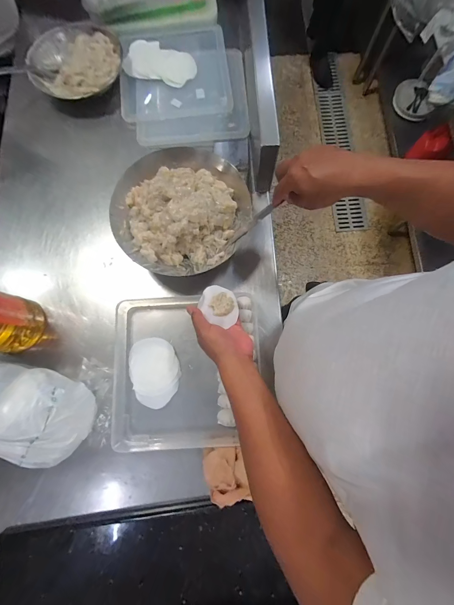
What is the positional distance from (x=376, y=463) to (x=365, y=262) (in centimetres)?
149.4

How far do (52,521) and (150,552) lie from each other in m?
0.200

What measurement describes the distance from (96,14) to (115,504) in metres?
1.180

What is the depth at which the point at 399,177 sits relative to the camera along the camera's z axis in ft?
1.072

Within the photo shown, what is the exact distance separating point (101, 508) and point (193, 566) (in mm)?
202

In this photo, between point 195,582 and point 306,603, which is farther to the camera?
point 195,582

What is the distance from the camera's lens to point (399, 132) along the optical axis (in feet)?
4.929

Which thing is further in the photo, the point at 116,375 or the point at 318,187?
the point at 116,375

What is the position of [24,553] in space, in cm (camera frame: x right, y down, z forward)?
(-34.9, 43.1, 42.8)

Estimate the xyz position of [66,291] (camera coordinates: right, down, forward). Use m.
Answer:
(-0.369, -0.025, 0.572)

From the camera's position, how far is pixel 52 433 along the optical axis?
42.4cm

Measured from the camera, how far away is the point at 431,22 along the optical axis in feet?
3.365

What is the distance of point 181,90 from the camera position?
677 mm

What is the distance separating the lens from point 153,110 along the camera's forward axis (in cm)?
65.4

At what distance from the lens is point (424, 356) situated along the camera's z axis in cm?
18.8

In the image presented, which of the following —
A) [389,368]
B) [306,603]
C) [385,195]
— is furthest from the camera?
[385,195]

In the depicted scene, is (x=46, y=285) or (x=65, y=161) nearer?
(x=46, y=285)

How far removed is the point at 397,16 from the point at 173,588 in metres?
2.108

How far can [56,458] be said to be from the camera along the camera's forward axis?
441 mm

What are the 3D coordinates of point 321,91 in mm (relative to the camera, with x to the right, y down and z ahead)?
(642, -1438, 1695)

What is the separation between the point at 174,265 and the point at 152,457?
40.2 cm

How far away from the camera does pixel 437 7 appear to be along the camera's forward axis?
1.026 metres

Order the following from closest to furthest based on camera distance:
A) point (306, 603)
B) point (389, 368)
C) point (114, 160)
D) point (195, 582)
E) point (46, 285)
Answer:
point (389, 368), point (306, 603), point (195, 582), point (46, 285), point (114, 160)
